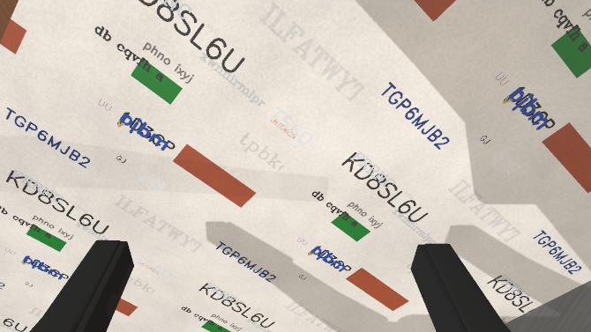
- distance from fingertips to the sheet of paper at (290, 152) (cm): 3.4
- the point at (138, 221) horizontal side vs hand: left
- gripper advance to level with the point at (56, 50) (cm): 3.1
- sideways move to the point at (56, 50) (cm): left: 6.2
